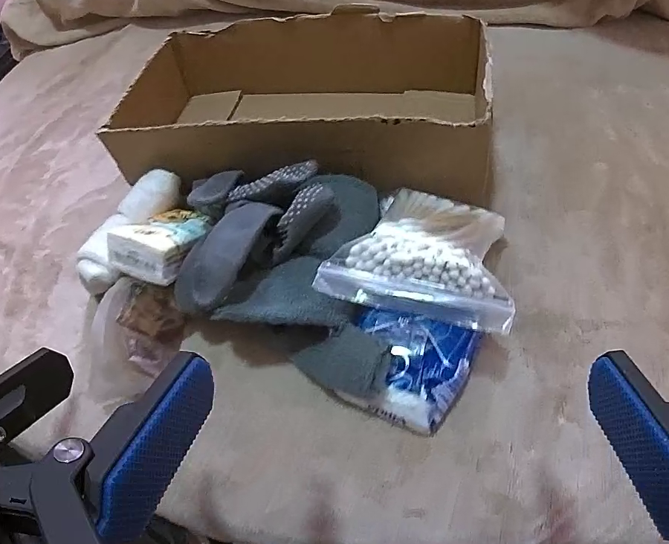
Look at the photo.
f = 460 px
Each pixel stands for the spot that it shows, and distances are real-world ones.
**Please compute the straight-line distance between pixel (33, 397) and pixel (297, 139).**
18.4 cm

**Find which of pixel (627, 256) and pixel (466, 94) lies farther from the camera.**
pixel (466, 94)

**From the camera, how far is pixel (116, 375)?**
23.3 cm

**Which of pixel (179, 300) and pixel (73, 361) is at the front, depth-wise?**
pixel (179, 300)

